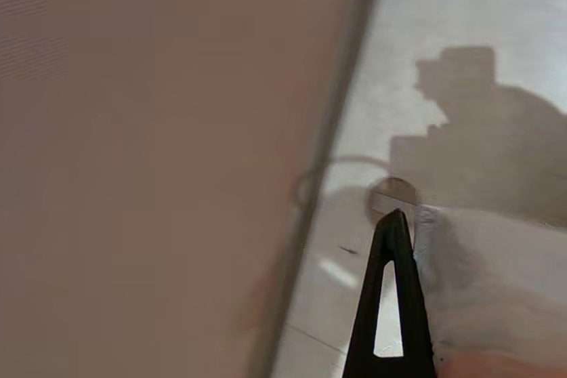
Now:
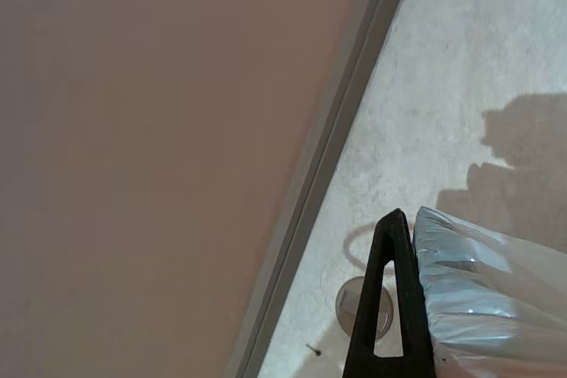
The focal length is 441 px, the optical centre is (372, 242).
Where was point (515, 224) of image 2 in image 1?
[521, 110]
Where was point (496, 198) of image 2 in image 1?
[504, 89]
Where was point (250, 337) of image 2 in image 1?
[287, 247]
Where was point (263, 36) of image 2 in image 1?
out of view
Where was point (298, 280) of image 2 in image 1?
[328, 189]
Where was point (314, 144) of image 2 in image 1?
[336, 58]
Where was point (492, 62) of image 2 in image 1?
out of view
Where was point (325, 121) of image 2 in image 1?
[345, 36]
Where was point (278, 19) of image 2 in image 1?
out of view
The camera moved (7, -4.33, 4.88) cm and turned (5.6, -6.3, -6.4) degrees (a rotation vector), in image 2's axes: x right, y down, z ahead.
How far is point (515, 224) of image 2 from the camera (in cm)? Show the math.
Match in image 1: (521, 110)
Lens distortion: small
Corrected for the turn = (521, 110) rotated by (-5.6, 6.3, 6.4) degrees = (585, 171)
Parallax in x = 585 - 515 = 70 px
Pixels from centre = 585 - 372 = 213 px
Depth = (focal length × move right - pixels from centre × move ahead) / parallax = (441 × 7 - 213 × 4.88) / 70 = (3087 - 1039.44) / 70 = 2047.56 / 70 = 29.3 cm
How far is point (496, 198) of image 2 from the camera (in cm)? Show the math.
Match in image 1: (504, 89)
Lens distortion: small
Corrected for the turn = (504, 89) rotated by (-5.6, 6.3, 6.4) degrees = (569, 149)
Parallax in x = 569 - 496 = 73 px
Pixels from centre = 569 - 372 = 197 px
Depth = (focal length × move right - pixels from centre × move ahead) / parallax = (441 × 7 - 197 × 4.88) / 73 = (3087 - 961.36) / 73 = 2125.64 / 73 = 29.1 cm
